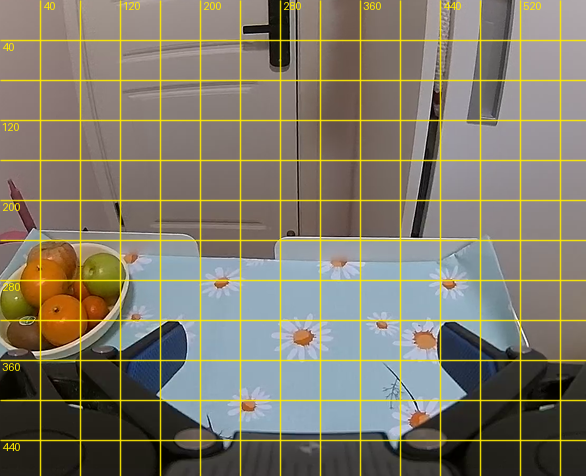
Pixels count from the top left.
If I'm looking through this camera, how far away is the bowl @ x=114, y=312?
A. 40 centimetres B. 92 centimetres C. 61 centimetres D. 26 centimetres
A
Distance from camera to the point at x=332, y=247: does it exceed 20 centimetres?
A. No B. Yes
B
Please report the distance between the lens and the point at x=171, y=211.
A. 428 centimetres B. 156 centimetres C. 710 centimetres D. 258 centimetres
B
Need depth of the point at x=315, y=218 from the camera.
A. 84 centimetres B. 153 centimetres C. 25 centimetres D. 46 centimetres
B
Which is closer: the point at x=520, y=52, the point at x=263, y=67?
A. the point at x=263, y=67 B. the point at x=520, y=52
B
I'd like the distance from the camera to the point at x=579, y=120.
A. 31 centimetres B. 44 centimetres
B
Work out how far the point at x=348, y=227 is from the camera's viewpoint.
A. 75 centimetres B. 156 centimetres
B
